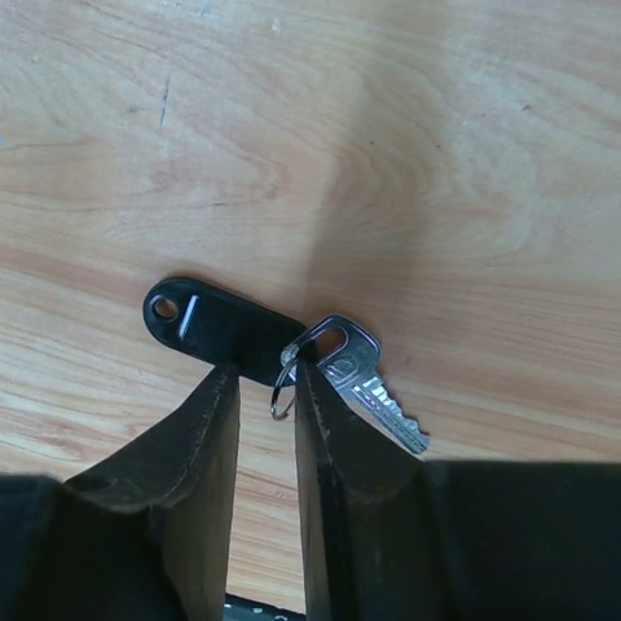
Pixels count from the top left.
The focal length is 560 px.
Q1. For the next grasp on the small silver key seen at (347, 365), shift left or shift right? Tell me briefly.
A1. Right, judging by the image.

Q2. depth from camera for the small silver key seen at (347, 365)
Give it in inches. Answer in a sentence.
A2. Its depth is about 5.9 inches.

